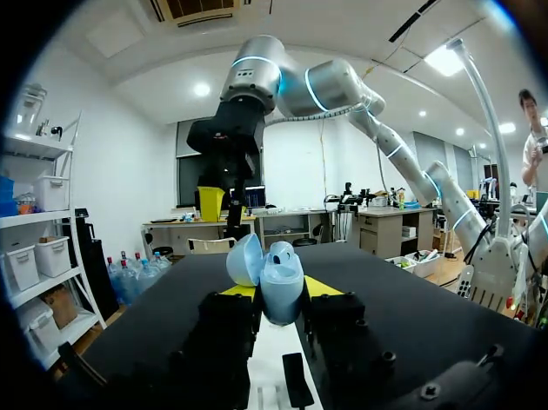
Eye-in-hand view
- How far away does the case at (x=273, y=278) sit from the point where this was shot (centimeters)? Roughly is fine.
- roughly 10 centimeters
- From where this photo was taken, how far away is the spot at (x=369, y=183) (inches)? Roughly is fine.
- roughly 116 inches
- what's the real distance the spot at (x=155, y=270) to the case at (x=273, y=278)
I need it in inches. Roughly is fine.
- roughly 68 inches
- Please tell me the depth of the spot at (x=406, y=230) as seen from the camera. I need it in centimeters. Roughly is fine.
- roughly 176 centimeters
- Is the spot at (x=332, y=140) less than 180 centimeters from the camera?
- no
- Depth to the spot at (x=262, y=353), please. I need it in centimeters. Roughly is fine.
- roughly 18 centimeters
